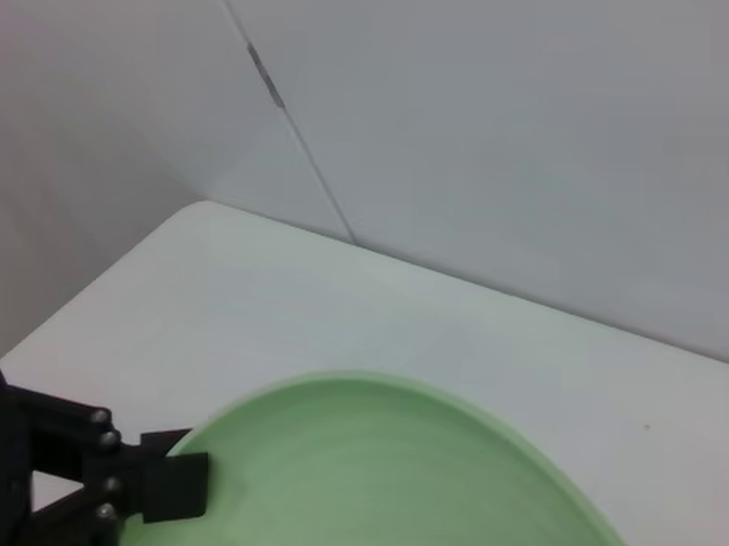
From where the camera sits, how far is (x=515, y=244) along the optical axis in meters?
0.541

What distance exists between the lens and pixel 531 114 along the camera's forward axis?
1.470 ft

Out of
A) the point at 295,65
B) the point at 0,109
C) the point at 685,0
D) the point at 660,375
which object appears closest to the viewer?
the point at 685,0

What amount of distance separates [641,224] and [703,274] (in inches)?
1.45

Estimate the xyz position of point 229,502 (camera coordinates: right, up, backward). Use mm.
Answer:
(-41, -70, -297)

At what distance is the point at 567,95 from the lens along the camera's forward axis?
421 mm

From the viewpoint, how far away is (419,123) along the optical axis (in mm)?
524

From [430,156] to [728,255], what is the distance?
182 millimetres

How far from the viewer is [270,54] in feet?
1.924

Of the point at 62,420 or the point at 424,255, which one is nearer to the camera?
the point at 62,420

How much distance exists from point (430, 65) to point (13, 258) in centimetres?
117.3

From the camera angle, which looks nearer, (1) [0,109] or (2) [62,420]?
(2) [62,420]

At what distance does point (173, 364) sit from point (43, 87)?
393 millimetres

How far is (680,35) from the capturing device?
354 millimetres

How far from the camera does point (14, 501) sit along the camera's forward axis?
24.9 cm

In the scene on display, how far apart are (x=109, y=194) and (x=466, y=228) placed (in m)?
0.575

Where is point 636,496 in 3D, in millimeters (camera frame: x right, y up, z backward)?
(125, -103, -438)

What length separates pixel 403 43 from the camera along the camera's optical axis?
0.480m

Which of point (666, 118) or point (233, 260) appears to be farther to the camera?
point (233, 260)

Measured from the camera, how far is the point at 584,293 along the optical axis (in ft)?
1.725

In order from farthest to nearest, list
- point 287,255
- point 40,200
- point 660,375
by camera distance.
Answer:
point 40,200
point 287,255
point 660,375

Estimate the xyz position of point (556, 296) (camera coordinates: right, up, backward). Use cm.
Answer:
(11.2, -1.4, -54.9)

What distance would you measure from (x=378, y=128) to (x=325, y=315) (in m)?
0.146
